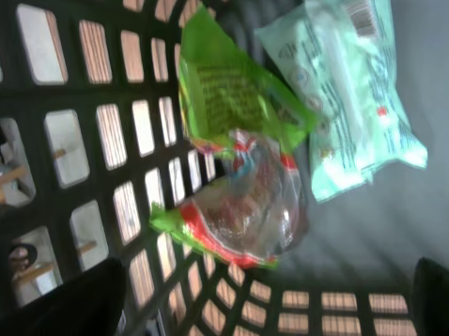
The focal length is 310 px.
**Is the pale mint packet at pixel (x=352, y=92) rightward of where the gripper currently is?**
yes

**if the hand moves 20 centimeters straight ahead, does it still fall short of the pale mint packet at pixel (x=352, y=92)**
no

